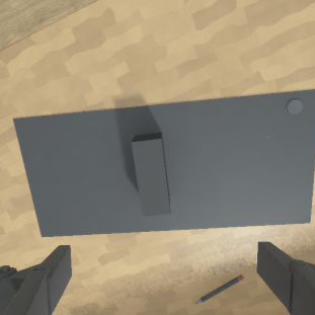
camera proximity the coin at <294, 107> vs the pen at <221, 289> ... The coin
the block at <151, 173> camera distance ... 438 mm
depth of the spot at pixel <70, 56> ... 445 mm
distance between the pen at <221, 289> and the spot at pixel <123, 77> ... 432 mm
